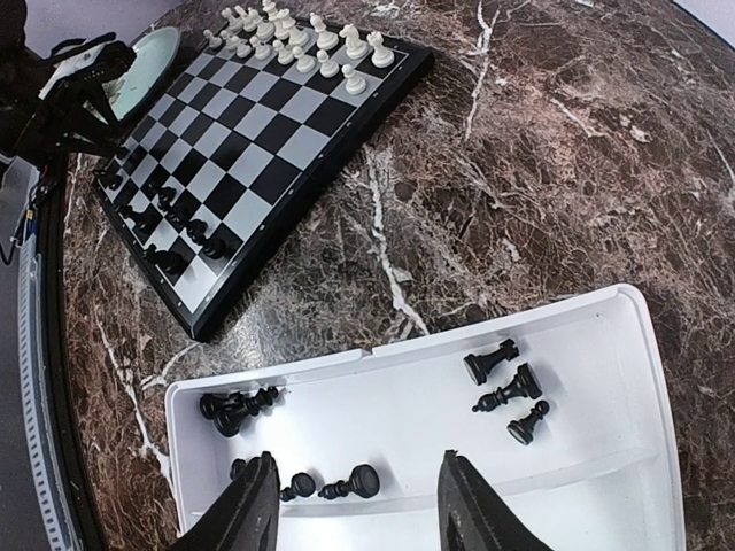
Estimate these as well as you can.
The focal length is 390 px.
From the lens, the surface at 383,363 is about 0.214 m away.
Out of the surface at 18,312 and the surface at 639,355, closest to the camera is the surface at 639,355.
Relative to the surface at 376,285, the surface at 100,442 is further back by 0.040 m.
The real-world distance between the surface at 376,285 and the surface at 383,363 is approximately 0.051 m.
The distance from the camera to the surface at 411,136 is 0.268 m.
The depth of the surface at 570,507 is 0.161 m.
Taking depth into account, the surface at 100,442 and the surface at 639,355 are 0.405 m apart.
A straight line from the surface at 18,312 to the surface at 411,136 would be 0.534 m long.
